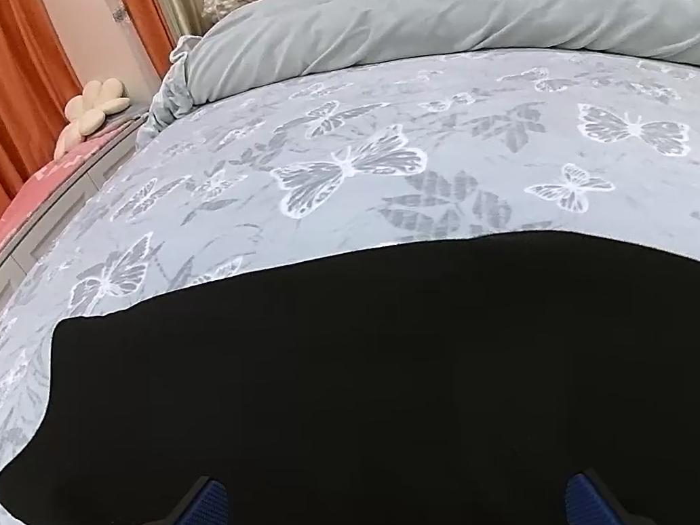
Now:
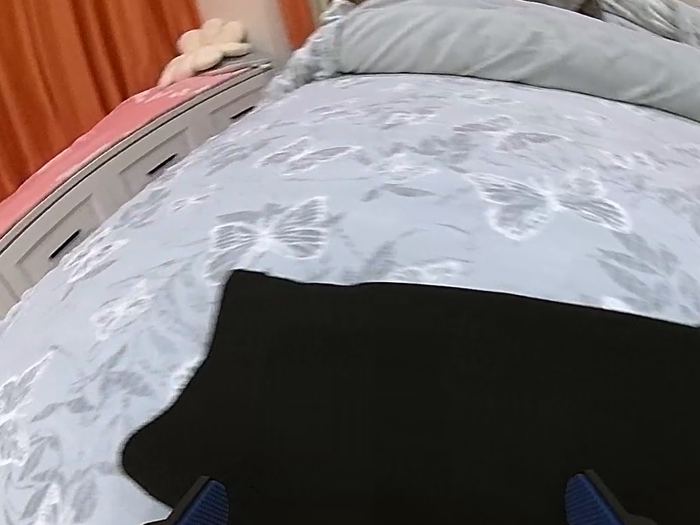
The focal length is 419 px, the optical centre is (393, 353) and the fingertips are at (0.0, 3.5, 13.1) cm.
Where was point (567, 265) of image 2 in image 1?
[345, 225]
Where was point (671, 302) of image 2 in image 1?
[458, 226]
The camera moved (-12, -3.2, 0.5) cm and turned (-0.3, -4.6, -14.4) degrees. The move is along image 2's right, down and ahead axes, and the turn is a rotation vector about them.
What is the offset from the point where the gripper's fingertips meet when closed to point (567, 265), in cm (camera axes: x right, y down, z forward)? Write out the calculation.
Match in image 1: (345, 225)
Lens distortion: too large to triangulate
Depth ≈ 29.4 cm
Right of the camera ≈ 13.2 cm
Down from the camera ≈ -6.7 cm
From the fingertips = (right, down, depth) - fingertips = (13.2, -6.7, 29.4) - (0.0, 3.5, 13.1) = (13.2, -10.2, 16.3) cm
Would the fingertips close on that exact spot? no
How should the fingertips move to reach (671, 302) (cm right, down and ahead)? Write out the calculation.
Match in image 1: (458, 226)
Lens distortion: too large to triangulate
Depth ≈ 25.8 cm
Right of the camera ≈ 20.5 cm
Down from the camera ≈ -3.8 cm
From the fingertips = (right, down, depth) - fingertips = (20.5, -3.8, 25.8) - (0.0, 3.5, 13.1) = (20.5, -7.3, 12.7) cm
Would the fingertips close on that exact spot? no
